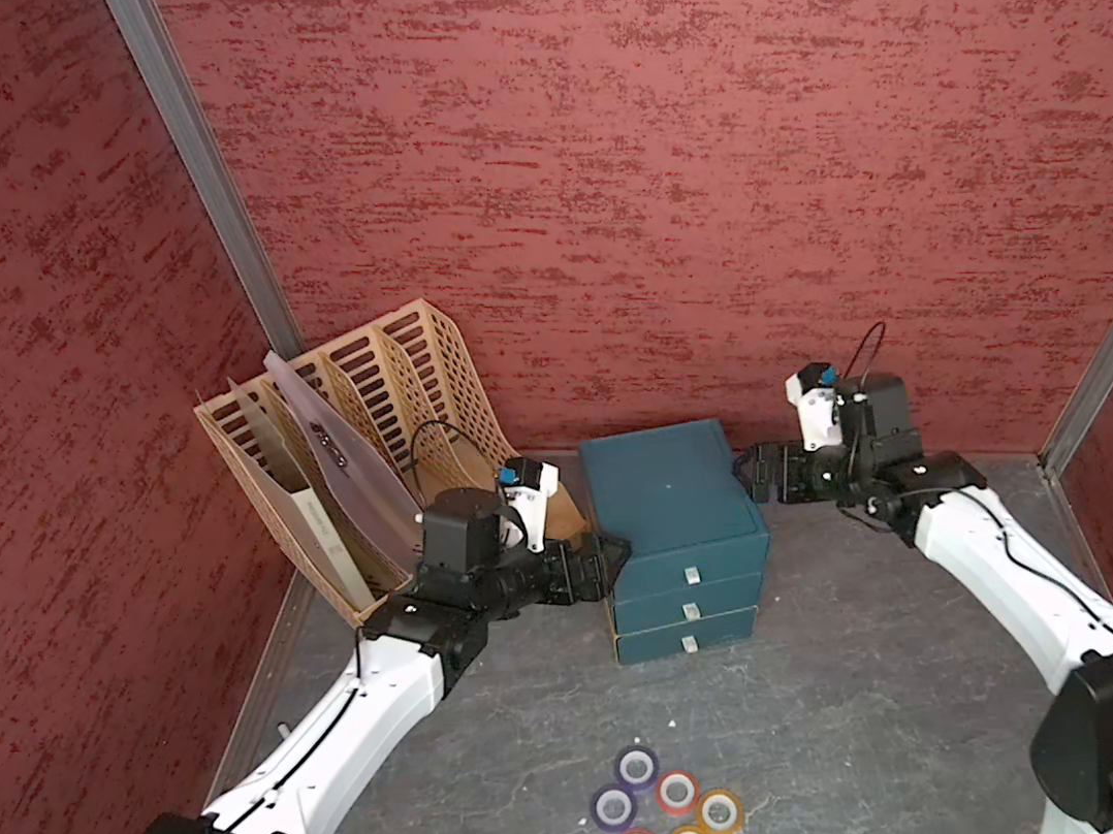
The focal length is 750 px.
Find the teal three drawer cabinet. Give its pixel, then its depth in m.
(689, 579), 0.850 m
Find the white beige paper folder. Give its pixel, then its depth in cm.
(294, 480), 78.6 cm
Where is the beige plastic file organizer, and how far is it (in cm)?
(344, 457), 107.1 cm
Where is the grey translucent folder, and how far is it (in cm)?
(387, 512), 114.8 cm
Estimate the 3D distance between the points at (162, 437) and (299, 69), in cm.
43.3
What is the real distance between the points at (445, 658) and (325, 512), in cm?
31.3
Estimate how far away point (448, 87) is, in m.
0.83
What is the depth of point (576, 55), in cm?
80.4
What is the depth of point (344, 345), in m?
0.99
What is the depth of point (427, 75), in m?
0.82
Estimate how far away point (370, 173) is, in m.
0.91
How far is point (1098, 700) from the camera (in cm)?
47.3
